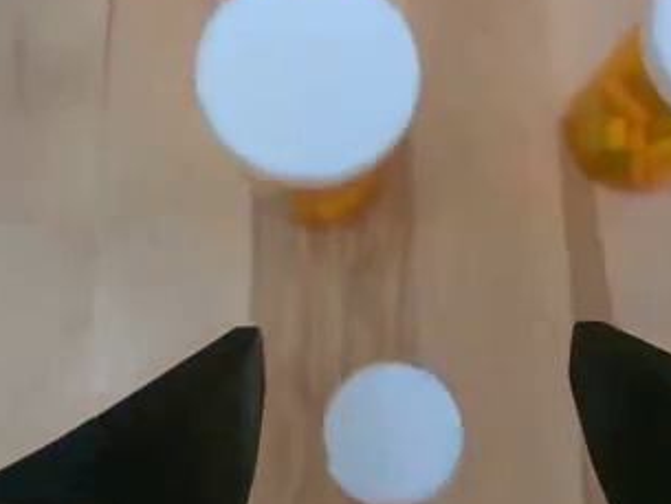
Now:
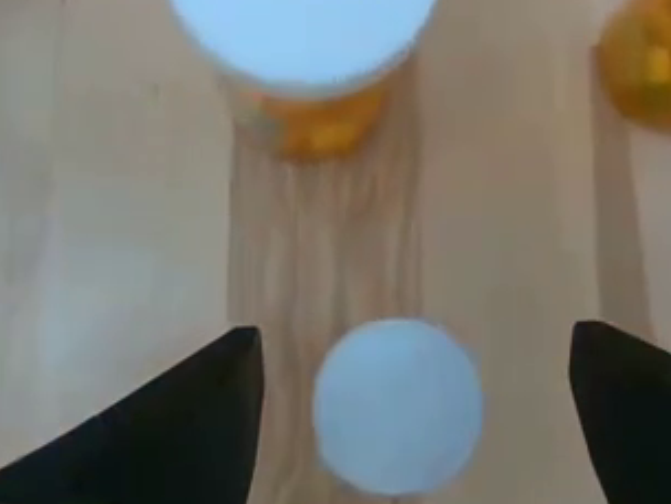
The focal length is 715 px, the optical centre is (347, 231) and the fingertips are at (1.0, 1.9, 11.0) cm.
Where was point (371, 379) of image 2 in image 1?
[371, 409]
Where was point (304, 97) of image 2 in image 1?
[311, 185]
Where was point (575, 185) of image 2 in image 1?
[549, 237]
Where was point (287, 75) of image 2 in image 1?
[297, 170]
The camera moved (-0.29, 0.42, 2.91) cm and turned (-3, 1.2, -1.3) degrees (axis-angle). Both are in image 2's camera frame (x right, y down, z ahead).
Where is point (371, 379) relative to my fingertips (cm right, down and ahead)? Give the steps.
Same point in image 1: (371, 409)
Lens distortion: small
With the camera's turn undone = (371, 409) rotated by (3, -1.2, 1.3) degrees = (352, 370)
Disparity in x = 352 - 371 = -19 px
Pixels from centre = 352 - 347 = 5 px
Depth = (focal length * move right - pixels from centre * move ahead) / disparity = (715 * (-0.29) - 5 * 2.91) / (-19) = (-207.35 - 14.55) / (-19) = -221.9 / (-19) = 11.7 cm
Right of the camera = (x - centre x) * depth / focal length = (371 - 347) * 11.7 / 715 = 0.4 cm
Down from the camera = (y - centre y) * depth / focal length = (379 - 231) * 11.7 / 715 = 2.4 cm
Offset = (right, down, depth) - fingertips = (0.4, 2.4, 11.7) - (1.0, 1.9, 11.0) = (-0.6, 0.5, 0.7) cm
Between the fingers? maybe
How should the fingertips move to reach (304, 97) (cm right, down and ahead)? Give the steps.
Same point in image 1: (311, 185)
Lens distortion: small
With the camera's turn undone = (311, 185) rotated by (3, -1.2, 1.3) degrees = (297, 146)
Disparity in y = 146 - 97 = 49 px
Pixels from centre = 146 - 231 = -85 px
Depth = (focal length * move down - pixels from centre * move ahead) / disparity = (715 * 0.42 - (-85) * 2.91) / 49 = (300.3 - (-247.35)) / 49 = 547.65 / 49 = 11.2 cm
Right of the camera = (x - centre x) * depth / focal length = (304 - 347) * 11.2 / 715 = -0.7 cm
Down from the camera = (y - centre y) * depth / focal length = (97 - 231) * 11.2 / 715 = -2.1 cm
Offset = (right, down, depth) - fingertips = (-0.7, -2.1, 11.2) - (1.0, 1.9, 11.0) = (-1.7, -4.0, 0.2) cm
Between the fingers? no
